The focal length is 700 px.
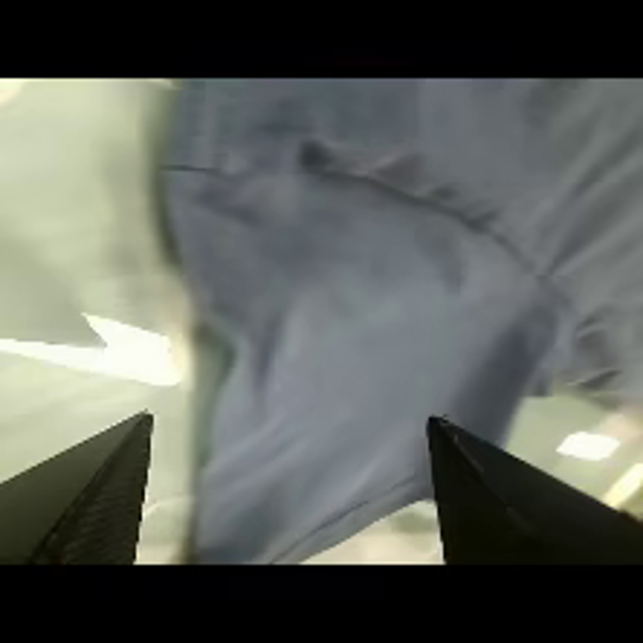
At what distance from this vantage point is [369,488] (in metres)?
0.32

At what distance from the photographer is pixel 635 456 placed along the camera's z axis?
0.53m

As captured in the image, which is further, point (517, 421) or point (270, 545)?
point (517, 421)

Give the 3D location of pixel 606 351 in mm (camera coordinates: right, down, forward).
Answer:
(150, 16, 371)

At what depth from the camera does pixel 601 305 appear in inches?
13.05

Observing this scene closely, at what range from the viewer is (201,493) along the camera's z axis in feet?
0.82

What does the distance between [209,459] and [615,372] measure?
10.14 inches

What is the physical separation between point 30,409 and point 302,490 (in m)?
0.13

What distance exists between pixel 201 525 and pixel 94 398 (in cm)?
9.1

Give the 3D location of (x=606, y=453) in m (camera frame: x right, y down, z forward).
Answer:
(0.196, 0.091, 0.484)

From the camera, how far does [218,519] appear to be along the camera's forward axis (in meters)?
0.27

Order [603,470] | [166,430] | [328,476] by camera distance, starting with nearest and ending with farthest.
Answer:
[166,430], [328,476], [603,470]

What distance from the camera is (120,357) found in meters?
0.19

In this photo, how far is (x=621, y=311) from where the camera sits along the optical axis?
34.8cm

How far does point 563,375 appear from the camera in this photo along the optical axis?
0.36 metres

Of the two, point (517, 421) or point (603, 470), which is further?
point (603, 470)

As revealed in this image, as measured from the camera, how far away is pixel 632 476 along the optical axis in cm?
56.7

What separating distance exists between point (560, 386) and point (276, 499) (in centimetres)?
17.0

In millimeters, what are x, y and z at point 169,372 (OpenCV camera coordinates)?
(-45, 15, 204)

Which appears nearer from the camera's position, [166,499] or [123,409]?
[123,409]

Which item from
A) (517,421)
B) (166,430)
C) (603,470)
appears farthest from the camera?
(603,470)

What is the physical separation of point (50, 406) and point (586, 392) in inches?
11.88

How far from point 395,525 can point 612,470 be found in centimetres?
24.0
